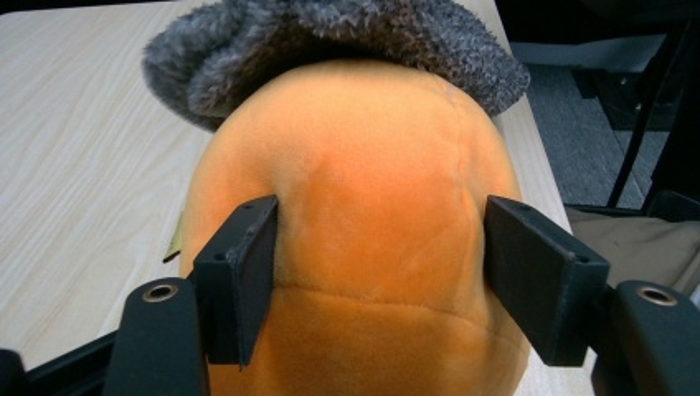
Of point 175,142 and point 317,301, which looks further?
point 175,142

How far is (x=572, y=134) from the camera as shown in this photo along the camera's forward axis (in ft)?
3.704

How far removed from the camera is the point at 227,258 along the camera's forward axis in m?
0.064

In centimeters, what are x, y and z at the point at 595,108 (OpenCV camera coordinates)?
(82.1, -30.3, 119.2)

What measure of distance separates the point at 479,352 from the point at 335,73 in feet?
0.258

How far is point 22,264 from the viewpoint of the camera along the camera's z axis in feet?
0.659

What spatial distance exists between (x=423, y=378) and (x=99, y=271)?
189mm

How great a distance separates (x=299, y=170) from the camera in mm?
87

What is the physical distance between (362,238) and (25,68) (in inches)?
17.45

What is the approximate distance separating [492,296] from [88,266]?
21.0 cm

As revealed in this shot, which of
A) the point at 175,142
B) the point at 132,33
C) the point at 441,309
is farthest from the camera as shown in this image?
the point at 132,33

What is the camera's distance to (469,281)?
0.275 ft

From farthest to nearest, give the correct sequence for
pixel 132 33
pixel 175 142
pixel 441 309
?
pixel 132 33 → pixel 175 142 → pixel 441 309

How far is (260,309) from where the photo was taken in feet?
0.253

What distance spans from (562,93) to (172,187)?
139.0 centimetres

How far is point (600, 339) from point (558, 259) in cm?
1.5

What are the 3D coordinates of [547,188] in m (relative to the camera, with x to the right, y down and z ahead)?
(0.111, -0.005, 0.200)

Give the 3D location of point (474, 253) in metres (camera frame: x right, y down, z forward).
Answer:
(0.030, 0.013, 0.085)

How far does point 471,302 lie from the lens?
3.30 inches

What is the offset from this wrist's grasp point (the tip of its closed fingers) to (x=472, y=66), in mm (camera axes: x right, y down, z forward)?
(36, -56, 18)

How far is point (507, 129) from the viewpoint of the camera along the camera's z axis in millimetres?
232

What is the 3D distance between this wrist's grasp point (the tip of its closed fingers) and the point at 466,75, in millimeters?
64

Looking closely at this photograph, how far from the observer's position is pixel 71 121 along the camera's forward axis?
0.936 ft

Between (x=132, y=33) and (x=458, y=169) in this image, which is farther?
(x=132, y=33)

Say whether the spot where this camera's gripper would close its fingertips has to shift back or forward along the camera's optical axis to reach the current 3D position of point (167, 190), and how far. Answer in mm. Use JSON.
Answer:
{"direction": "forward", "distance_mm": 113}

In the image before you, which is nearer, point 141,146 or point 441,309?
point 441,309

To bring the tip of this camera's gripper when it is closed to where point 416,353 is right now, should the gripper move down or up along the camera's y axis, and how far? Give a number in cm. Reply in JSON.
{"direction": "down", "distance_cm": 2.8}
